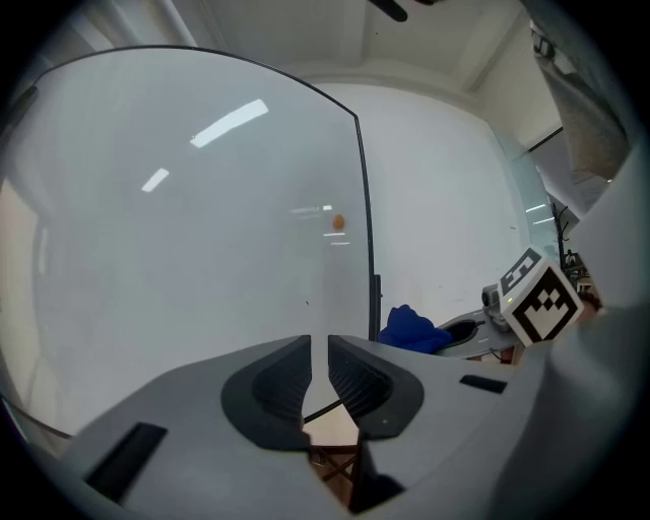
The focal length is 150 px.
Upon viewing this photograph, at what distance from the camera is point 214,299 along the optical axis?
18.4 centimetres

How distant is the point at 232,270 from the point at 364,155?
0.494m

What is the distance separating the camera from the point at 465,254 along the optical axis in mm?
642

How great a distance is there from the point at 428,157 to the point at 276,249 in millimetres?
990

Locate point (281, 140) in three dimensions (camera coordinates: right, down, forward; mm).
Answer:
(-86, -243, 259)

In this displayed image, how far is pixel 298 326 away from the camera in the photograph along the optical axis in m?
0.260

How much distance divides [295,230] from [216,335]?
0.211 metres

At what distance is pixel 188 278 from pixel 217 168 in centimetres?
17.1

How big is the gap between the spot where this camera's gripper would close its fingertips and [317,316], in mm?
188

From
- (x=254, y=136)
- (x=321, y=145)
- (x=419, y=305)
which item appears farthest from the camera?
(x=419, y=305)

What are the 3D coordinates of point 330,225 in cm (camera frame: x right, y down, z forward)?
(1.4, -7.3, 32.2)

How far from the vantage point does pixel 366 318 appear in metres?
0.384

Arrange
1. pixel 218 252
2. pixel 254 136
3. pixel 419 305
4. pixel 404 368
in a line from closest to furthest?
pixel 404 368 < pixel 218 252 < pixel 254 136 < pixel 419 305

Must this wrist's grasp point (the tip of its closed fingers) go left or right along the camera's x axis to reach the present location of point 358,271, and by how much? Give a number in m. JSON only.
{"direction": "right", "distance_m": 0.075}

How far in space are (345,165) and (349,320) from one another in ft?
1.308

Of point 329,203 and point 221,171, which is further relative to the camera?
point 329,203

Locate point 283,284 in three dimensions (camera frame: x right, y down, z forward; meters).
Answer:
(-0.067, 0.041, 0.250)

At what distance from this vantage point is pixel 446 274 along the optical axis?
2.102ft

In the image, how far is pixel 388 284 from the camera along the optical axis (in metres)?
0.647

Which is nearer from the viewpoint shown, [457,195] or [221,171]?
[221,171]

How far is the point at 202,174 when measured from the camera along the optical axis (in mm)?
176

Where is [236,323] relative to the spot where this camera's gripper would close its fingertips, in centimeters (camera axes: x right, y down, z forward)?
(-13.7, 4.0, 8.8)

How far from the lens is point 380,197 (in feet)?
2.236

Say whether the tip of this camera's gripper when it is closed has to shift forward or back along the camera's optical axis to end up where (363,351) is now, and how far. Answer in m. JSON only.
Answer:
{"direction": "back", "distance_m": 0.032}

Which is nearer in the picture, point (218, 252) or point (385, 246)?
point (218, 252)

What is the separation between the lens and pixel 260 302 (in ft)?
0.735

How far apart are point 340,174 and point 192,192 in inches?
12.57
